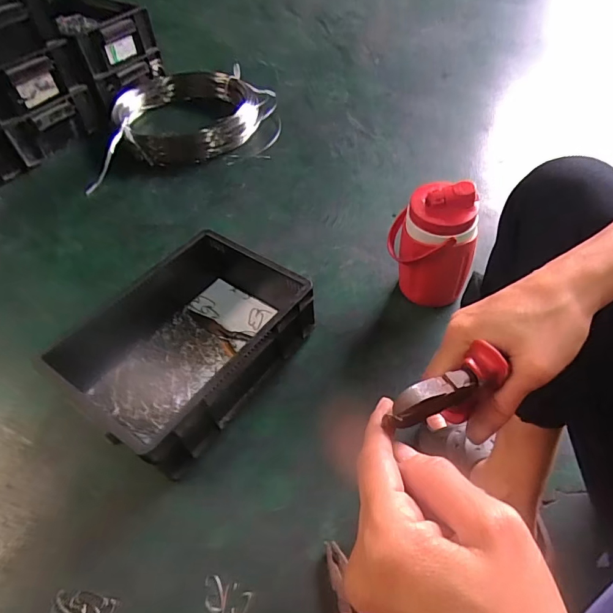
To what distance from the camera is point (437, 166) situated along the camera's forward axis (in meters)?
1.09

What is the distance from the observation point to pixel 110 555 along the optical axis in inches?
23.02

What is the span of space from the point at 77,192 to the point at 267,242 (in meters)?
0.50

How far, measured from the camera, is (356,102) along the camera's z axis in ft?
4.22

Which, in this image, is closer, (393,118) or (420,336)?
(420,336)

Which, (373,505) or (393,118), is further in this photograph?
(393,118)

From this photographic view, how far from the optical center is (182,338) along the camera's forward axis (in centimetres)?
78.5

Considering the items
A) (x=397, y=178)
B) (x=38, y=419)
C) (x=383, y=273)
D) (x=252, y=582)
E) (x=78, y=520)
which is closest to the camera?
(x=252, y=582)

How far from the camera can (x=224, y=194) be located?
105.3 centimetres

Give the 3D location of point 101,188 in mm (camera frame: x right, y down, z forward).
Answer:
(-474, -280, 1089)

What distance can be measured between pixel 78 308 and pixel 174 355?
222 mm

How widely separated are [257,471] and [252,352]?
16.6 cm

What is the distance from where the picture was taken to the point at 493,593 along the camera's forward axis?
5.44 inches

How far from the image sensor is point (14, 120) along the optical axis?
3.590ft

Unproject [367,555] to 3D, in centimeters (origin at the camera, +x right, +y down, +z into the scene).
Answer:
(2.3, 8.9, 15.6)

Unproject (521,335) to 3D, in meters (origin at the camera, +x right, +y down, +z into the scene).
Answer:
(0.119, 0.016, 0.228)

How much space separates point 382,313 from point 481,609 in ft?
2.17

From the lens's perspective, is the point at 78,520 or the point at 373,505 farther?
the point at 78,520

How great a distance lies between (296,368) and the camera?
731 millimetres

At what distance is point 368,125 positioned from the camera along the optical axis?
3.957 feet

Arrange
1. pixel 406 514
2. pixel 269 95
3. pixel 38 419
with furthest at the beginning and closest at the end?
1. pixel 269 95
2. pixel 38 419
3. pixel 406 514

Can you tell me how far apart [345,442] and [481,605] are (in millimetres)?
520

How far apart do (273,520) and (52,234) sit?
787mm
